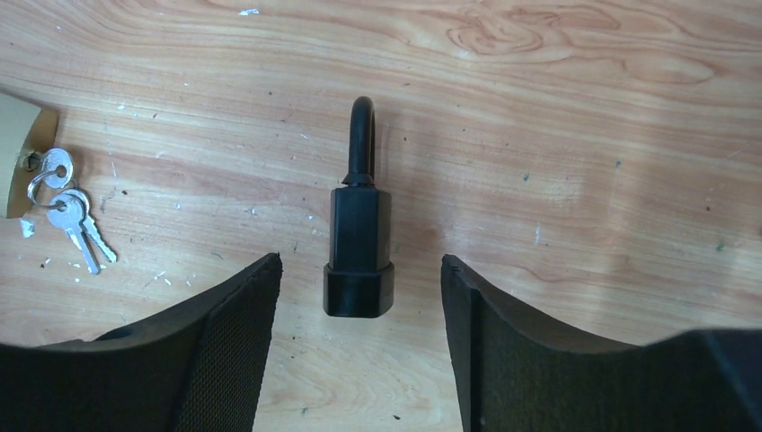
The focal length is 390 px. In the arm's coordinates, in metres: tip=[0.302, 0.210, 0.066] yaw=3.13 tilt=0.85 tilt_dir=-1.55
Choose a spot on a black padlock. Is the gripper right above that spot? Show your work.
Black padlock: at (358, 272)
Where the gripper would land: (362, 264)
Gap right in the image: about -0.001 m
Gap up in the image: about -0.002 m
Image right, in the arm's axes = (cos(yaw), sin(yaw)) = (cos(3.13), sin(3.13)) = (-1.000, 0.012)
Image up, in the arm's axes = (-sin(yaw), cos(yaw)) = (-0.012, -1.000)
Move = gap right * image right + gap up * image up = -0.001 * (-1.000, 0.012) + (-0.002) * (-0.012, -1.000) = (0.001, 0.002) m
New position = tip + move = (0.302, 0.210) + (0.001, 0.002) = (0.303, 0.212) m
Distance to move = sqrt(0.001^2 + 0.002^2) = 0.002 m
Lined up (within 0.02 m)? 0.002 < 0.02, so yes
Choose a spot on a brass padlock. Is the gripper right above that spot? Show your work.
Brass padlock: at (27, 121)
Where the gripper would land: (362, 264)
Gap right in the image: about -0.161 m
Gap up in the image: about 0.063 m
Image right, in the arm's axes = (cos(yaw), sin(yaw)) = (cos(3.13), sin(3.13)) = (-1.000, 0.012)
Image up, in the arm's axes = (-sin(yaw), cos(yaw)) = (-0.012, -1.000)
Move = gap right * image right + gap up * image up = -0.161 * (-1.000, 0.012) + 0.063 * (-0.012, -1.000) = (0.160, -0.065) m
New position = tip + move = (0.302, 0.210) + (0.160, -0.065) = (0.462, 0.145) m
Distance to move = sqrt(0.160^2 + (-0.065)^2) = 0.173 m
Lined up (within 0.02 m)? 0.173 >= 0.02, so no
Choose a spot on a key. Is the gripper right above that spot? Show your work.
Key: at (88, 222)
Where the gripper would land: (362, 264)
Gap right in the image: about -0.145 m
Gap up in the image: about 0.014 m
Image right, in the arm's axes = (cos(yaw), sin(yaw)) = (cos(3.13), sin(3.13)) = (-1.000, 0.012)
Image up, in the arm's axes = (-sin(yaw), cos(yaw)) = (-0.012, -1.000)
Move = gap right * image right + gap up * image up = -0.145 * (-1.000, 0.012) + 0.014 * (-0.012, -1.000) = (0.145, -0.016) m
New position = tip + move = (0.302, 0.210) + (0.145, -0.016) = (0.447, 0.194) m
Distance to move = sqrt(0.145^2 + (-0.016)^2) = 0.146 m
Lined up (within 0.02 m)? 0.146 >= 0.02, so no
